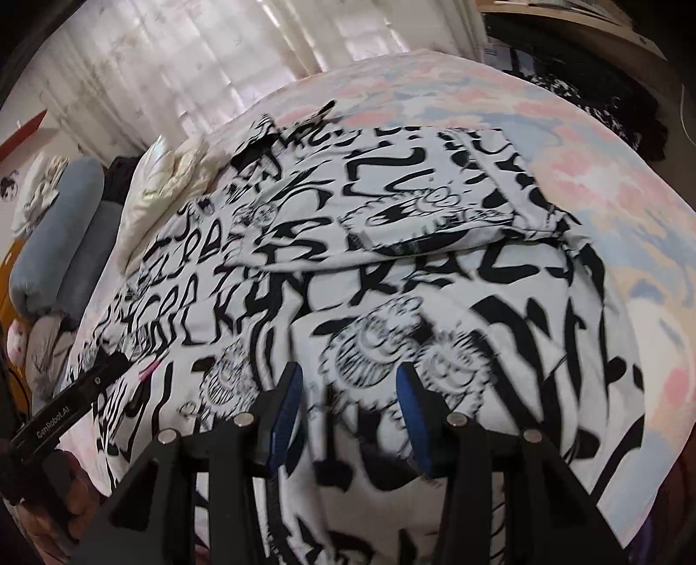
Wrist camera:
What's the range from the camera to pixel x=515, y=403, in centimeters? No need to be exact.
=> approx. 11 cm
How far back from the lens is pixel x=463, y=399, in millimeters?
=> approx. 129 mm
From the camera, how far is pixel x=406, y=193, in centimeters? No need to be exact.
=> approx. 27 cm
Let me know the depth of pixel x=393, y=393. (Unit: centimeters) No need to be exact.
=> approx. 14 cm
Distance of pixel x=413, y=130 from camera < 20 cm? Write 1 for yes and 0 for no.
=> 0
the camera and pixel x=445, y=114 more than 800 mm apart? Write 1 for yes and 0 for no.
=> 0
